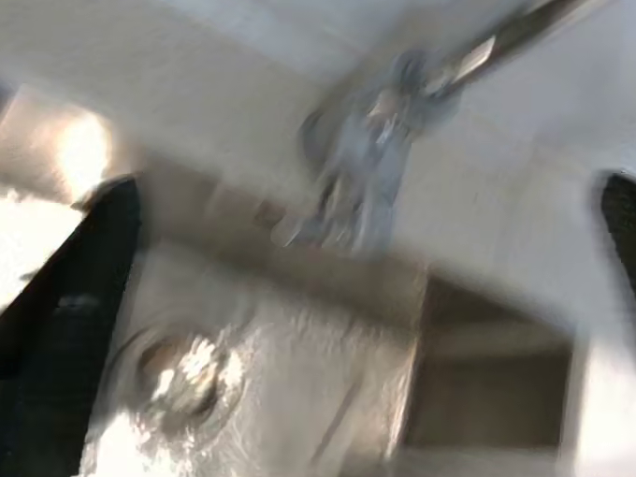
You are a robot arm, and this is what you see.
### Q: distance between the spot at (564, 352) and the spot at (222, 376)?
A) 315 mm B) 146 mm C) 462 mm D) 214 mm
A) 315 mm

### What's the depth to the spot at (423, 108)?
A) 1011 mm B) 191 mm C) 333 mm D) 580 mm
C) 333 mm

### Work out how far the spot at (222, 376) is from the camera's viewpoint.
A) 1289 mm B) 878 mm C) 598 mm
C) 598 mm

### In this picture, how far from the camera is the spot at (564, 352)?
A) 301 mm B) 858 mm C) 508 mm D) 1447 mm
C) 508 mm

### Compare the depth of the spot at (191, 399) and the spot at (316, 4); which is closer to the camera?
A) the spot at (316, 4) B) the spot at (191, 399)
A) the spot at (316, 4)

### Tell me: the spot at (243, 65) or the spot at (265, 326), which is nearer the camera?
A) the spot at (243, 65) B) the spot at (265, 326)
A) the spot at (243, 65)

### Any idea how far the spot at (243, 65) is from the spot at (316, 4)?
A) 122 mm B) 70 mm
B) 70 mm

